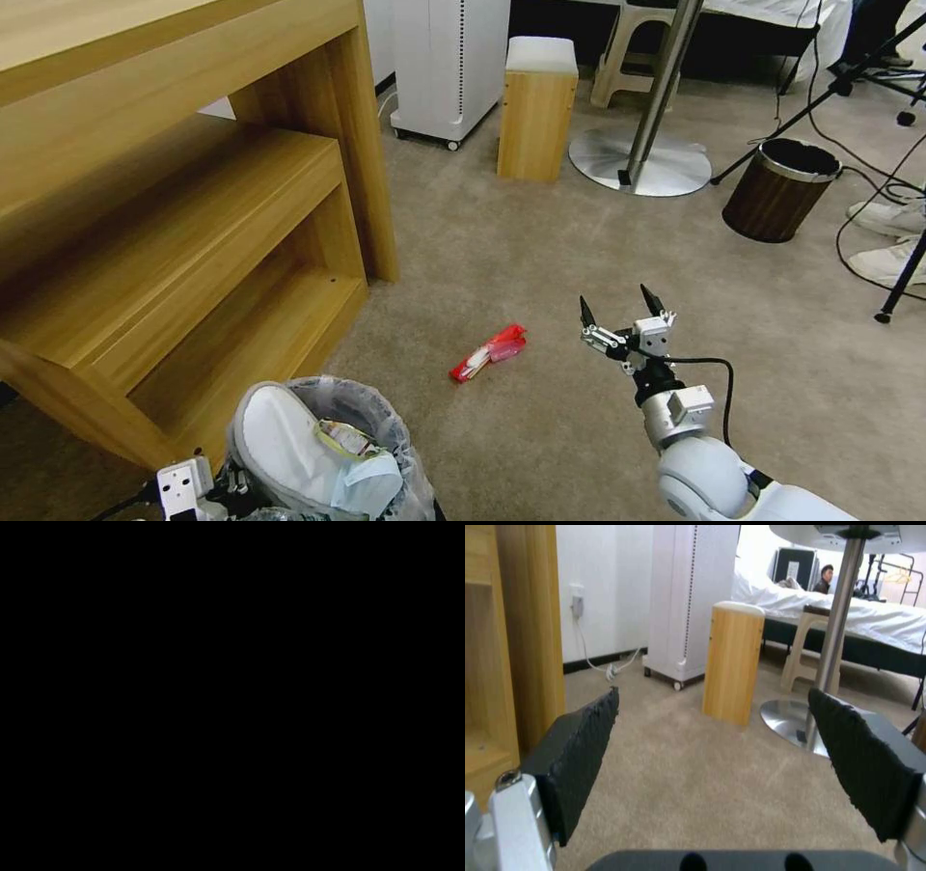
Measured point to point, the point at [637, 622] and the wooden stool at [733, 659] are 41.0in apart.
The point at [622, 734] sits deeper in the scene than the point at [768, 816], by 9.8in.
The point at [637, 622] and the wooden stool at [733, 659] differ in depth, and the closer of them is the wooden stool at [733, 659].
The Euclidean distance from the point at [726, 698] to the point at [806, 746] measures 15.5in.
Out of the point at [806, 746] and the point at [508, 548], closest to the camera is the point at [508, 548].
Seen from the camera, the point at [726, 698] lies at a depth of 44.0in.
